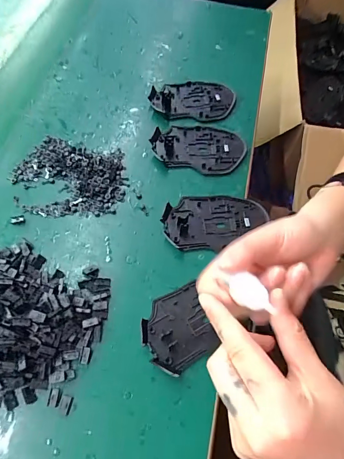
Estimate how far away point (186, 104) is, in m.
0.435
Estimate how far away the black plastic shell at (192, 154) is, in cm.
40.3
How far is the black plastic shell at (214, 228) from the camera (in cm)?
35.4
